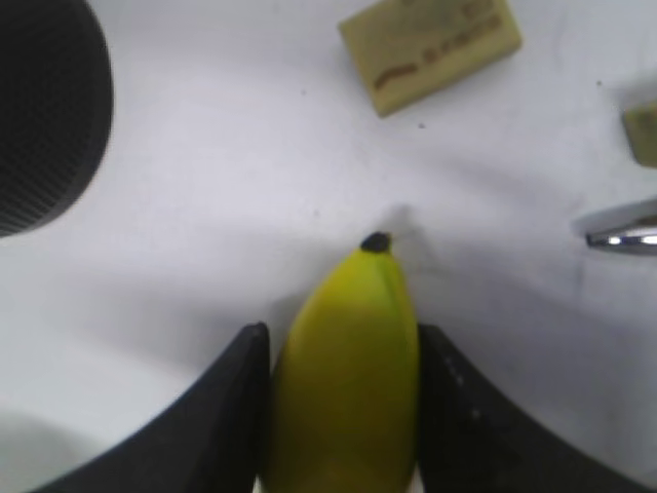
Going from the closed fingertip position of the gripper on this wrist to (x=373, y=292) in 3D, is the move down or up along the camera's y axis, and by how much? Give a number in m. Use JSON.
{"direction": "up", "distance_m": 0.022}

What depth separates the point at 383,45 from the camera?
10.6 cm

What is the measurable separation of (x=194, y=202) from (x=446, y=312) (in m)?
0.070

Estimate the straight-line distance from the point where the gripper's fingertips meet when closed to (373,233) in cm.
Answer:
3.5

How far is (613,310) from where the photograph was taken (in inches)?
4.61

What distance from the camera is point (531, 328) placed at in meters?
0.121

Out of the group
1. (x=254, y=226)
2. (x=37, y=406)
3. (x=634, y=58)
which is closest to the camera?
(x=634, y=58)

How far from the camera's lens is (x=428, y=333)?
0.368 ft

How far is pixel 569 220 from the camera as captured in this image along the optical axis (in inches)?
4.55

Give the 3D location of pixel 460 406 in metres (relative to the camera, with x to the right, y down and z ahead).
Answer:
(0.022, 0.029, 0.083)

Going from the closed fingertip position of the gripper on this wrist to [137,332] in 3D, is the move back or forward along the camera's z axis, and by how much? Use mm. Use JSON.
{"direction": "forward", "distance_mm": 22}

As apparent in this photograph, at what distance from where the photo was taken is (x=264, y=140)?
12.6cm

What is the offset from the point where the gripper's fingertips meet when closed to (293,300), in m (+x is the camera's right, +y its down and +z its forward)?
(-0.012, -0.016, 0.012)

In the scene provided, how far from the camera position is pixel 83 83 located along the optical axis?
0.112 metres

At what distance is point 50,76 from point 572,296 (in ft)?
0.403

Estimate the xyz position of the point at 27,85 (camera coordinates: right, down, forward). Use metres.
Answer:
(-0.057, -0.027, 0.097)

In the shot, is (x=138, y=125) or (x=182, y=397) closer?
(x=182, y=397)

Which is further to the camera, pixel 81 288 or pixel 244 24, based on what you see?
pixel 81 288

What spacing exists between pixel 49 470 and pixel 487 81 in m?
0.167

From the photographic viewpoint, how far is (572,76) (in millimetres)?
111

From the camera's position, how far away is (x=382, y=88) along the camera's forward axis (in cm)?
10.7

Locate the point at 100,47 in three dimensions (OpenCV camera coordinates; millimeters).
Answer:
(-54, -42, 119)

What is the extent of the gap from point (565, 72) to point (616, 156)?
22 mm

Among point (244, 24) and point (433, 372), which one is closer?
point (433, 372)

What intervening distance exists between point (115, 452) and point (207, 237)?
0.069m

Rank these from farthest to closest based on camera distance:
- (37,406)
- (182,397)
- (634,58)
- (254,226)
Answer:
(37,406), (254,226), (634,58), (182,397)
